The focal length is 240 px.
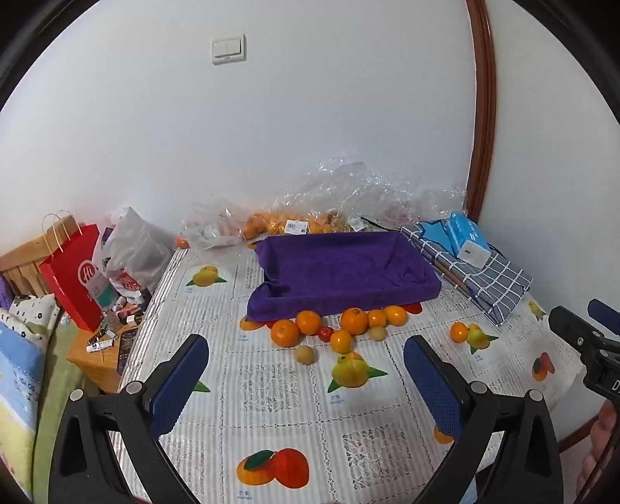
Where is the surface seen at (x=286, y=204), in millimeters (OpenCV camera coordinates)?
(-51, -174, 630)

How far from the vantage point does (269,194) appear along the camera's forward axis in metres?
0.64

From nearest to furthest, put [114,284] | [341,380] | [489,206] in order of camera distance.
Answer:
[341,380]
[114,284]
[489,206]

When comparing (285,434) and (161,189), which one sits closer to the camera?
(285,434)

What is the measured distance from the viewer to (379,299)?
0.39 metres

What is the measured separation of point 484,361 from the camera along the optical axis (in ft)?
0.95

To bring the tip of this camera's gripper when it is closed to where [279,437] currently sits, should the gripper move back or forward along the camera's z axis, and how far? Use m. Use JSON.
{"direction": "forward", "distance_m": 0.101}

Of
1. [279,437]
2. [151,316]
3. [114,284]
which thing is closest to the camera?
[279,437]

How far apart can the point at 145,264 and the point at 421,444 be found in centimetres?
72.7

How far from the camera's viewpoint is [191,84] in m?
0.43

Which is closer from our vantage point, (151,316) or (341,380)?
(341,380)

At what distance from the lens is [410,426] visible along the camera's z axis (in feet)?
0.76

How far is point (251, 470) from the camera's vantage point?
194 mm

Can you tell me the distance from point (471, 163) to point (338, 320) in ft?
2.47

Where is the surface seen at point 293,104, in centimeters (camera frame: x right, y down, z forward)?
(-3.3, -42.8, 51.4)

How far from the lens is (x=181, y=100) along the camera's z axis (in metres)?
0.45

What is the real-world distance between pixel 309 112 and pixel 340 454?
0.71 meters

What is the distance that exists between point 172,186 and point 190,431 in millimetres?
626

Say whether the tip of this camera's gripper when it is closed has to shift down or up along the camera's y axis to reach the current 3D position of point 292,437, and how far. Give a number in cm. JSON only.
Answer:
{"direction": "down", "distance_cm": 16.5}

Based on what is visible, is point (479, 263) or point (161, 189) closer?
point (479, 263)

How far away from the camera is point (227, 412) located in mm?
256

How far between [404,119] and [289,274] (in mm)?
561

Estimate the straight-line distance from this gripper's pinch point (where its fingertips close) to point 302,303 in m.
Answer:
0.25

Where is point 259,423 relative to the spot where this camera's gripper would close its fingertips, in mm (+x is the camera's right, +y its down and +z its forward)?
(-57, 156, 116)

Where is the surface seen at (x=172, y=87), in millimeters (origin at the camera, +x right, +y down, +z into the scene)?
(-357, -487, 421)

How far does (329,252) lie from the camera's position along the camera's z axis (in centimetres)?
54.4

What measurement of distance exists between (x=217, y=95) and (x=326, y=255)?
50.8 centimetres
